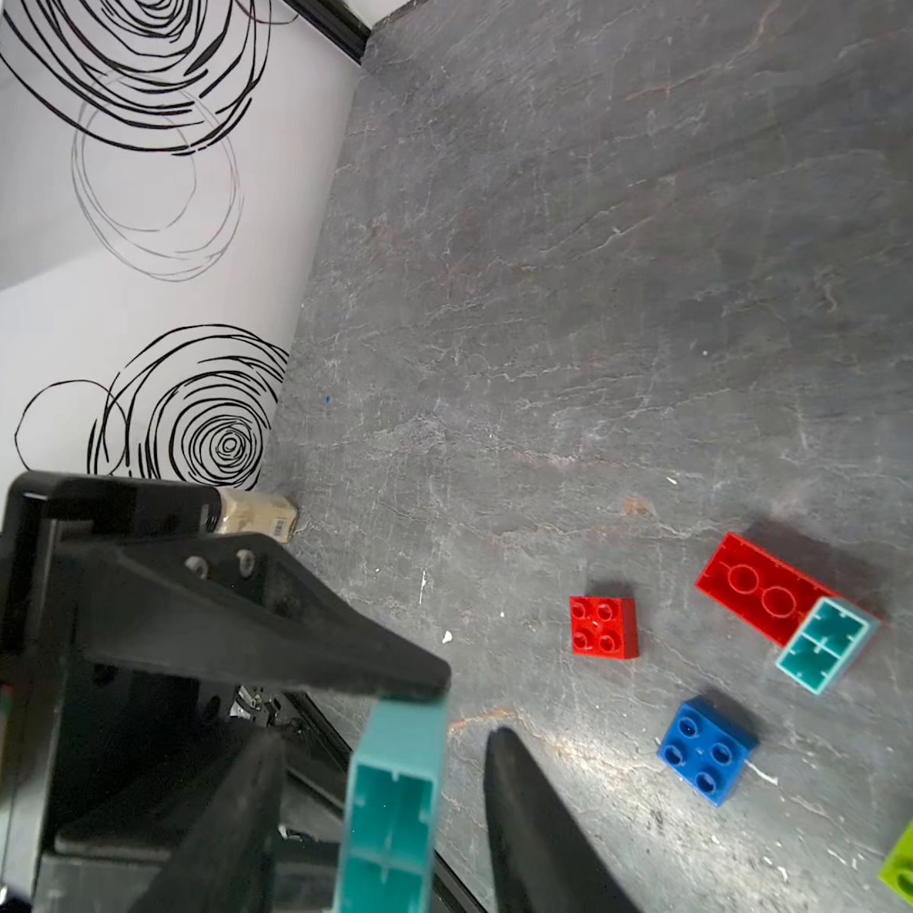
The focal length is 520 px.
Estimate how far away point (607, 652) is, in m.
0.293
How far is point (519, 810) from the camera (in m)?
0.074
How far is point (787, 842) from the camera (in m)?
0.240
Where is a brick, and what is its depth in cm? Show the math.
Location: (396, 797)
Endpoints: (346, 801), (436, 809)
Span in pixels = √((436 − 346)² + (809 − 801)²) = 90 px
Actual span ≈ 1.5 cm
Distance = focal length × actual span / span in pixels = 520 × 1.5 / 90 = 8.7 cm
